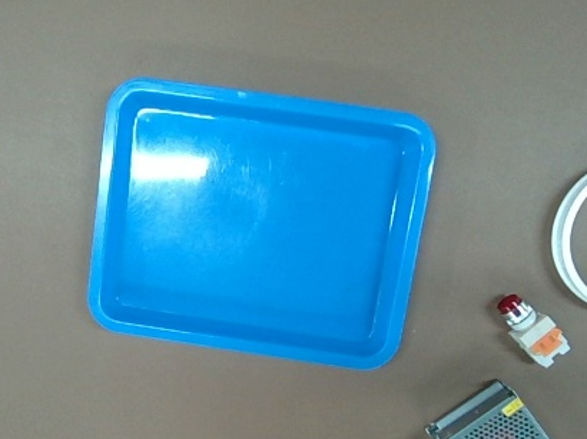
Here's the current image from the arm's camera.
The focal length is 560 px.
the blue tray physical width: 13 inches.
